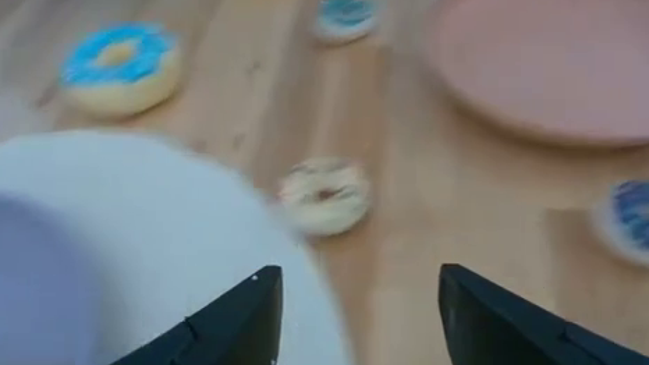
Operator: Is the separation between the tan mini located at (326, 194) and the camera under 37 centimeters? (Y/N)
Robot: Y
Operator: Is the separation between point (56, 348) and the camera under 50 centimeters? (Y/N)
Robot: Y
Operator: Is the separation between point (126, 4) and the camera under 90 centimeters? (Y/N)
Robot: Y
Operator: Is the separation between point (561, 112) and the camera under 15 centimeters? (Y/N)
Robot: N
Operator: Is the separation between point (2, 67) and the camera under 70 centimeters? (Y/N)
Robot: Y
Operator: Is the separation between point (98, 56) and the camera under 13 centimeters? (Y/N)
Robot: N
